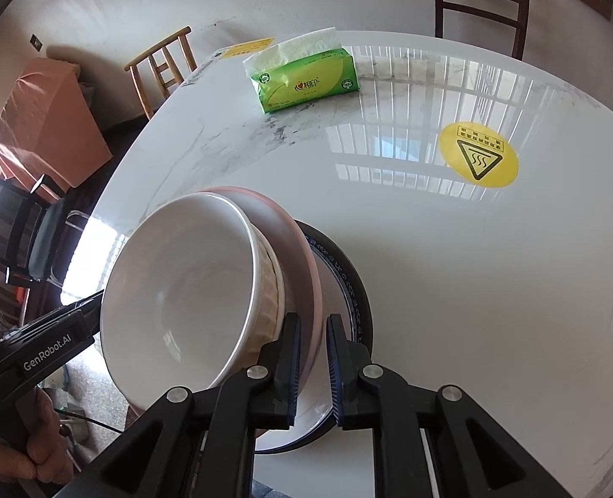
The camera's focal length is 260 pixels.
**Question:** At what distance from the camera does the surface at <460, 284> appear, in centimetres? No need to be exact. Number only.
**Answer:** 19

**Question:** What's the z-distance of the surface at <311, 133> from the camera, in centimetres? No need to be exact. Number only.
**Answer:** 29

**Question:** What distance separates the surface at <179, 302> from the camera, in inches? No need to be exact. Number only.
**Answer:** 6

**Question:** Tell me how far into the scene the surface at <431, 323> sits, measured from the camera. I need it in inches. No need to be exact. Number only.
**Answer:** 7

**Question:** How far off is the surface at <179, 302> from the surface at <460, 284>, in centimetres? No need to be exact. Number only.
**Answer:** 21

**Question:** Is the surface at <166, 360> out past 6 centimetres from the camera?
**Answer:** Yes.

